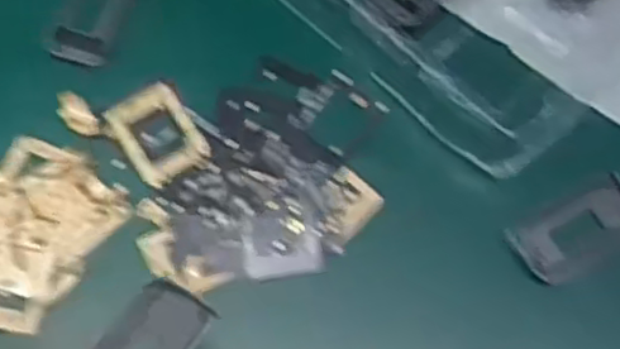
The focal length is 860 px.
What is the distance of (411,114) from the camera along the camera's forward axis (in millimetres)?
509

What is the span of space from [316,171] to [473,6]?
16.4cm

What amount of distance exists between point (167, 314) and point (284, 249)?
0.367 ft

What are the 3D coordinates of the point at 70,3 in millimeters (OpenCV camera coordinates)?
(-148, -106, 517)

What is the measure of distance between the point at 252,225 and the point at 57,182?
0.112 metres

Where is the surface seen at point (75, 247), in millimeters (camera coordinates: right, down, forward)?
(-128, 39, 459)

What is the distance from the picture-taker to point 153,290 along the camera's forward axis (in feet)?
1.212

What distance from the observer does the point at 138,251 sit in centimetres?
46.6

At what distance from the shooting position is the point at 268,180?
0.481 metres

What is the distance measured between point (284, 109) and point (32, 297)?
176mm

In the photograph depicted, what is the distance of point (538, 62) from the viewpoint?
1.738 ft

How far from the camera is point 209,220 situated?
1.548 feet

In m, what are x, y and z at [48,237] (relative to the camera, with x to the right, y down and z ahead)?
(-0.142, 0.034, 0.459)

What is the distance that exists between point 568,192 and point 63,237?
28.6 centimetres

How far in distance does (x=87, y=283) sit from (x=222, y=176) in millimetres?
94

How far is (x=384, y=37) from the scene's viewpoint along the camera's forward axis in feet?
1.651

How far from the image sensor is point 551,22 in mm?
528

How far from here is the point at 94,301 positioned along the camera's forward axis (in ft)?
1.493
